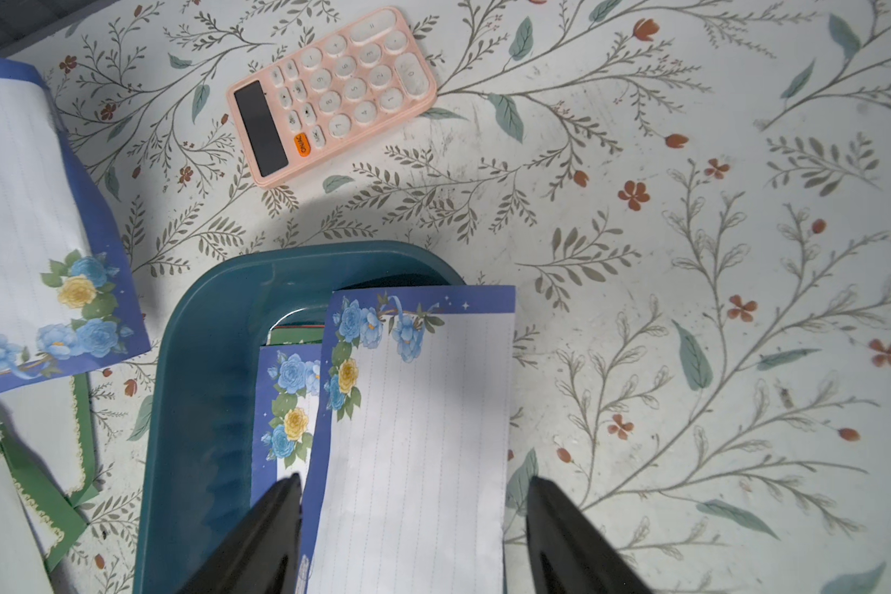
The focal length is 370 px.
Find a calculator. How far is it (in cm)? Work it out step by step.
Location: (355, 84)
Endpoints: (241, 140), (420, 51)
Span in pixels = sqrt((420 - 241)^2 + (140 - 51)^2) = 200 px
Physical span: about 14.0 cm
Distance = focal length * physical span / span in pixels = 370 * 14.0 / 200 = 25.9 cm
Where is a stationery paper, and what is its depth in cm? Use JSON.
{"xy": [406, 479], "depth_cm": 17.1}
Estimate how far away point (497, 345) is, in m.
0.150
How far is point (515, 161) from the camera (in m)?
0.237
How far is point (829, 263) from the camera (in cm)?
19.3
